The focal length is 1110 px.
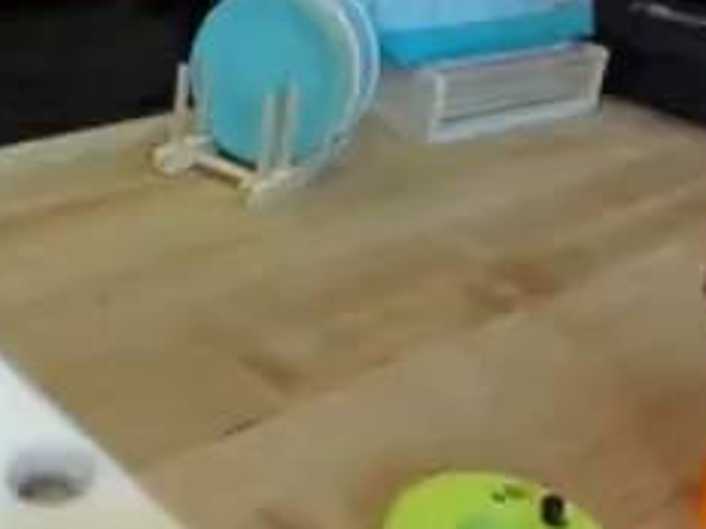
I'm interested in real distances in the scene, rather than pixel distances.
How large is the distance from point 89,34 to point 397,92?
271.9 cm

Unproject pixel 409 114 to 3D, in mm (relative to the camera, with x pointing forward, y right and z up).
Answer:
(815, 40, 110)

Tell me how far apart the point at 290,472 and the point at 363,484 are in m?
0.03

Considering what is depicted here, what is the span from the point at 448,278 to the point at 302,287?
8.6 centimetres

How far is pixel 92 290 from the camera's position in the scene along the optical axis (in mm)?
573

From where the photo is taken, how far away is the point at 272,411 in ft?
1.66

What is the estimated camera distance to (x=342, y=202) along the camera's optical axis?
2.317 feet

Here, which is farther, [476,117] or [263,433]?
[476,117]

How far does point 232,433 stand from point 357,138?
357mm

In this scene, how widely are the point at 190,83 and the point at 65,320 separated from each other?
234 millimetres

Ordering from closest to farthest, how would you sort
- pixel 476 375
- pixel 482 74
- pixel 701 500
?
1. pixel 701 500
2. pixel 476 375
3. pixel 482 74

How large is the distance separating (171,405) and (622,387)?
22.2 centimetres

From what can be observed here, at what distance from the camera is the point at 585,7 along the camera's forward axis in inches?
34.83

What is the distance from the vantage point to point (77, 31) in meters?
3.35

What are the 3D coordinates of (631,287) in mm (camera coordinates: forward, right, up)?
(662, 156, -12)

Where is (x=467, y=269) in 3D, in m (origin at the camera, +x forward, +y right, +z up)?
(0.652, 0.064, -0.002)

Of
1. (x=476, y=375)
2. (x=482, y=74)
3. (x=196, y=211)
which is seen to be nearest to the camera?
(x=476, y=375)

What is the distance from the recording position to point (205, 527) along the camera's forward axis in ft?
1.43

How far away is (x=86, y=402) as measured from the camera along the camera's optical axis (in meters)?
0.49

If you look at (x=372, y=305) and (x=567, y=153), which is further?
(x=567, y=153)

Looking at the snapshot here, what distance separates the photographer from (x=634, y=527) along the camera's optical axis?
18.82 inches

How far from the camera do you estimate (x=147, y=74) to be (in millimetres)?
3090

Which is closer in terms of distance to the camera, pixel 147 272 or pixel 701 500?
pixel 701 500
